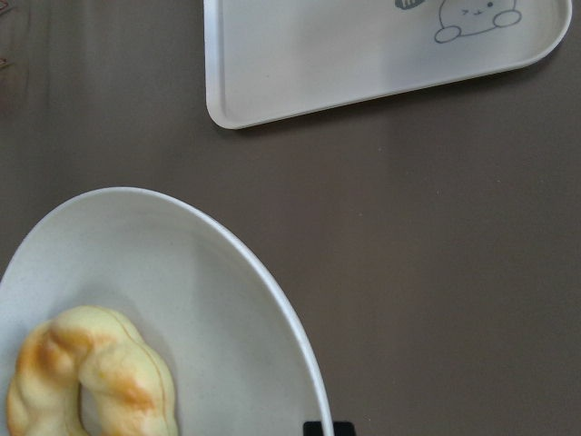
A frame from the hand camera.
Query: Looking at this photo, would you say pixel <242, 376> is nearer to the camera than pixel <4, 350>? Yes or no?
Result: Yes
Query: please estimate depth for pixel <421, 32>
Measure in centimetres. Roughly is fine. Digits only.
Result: 33
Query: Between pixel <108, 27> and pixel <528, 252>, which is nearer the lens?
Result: pixel <528, 252>
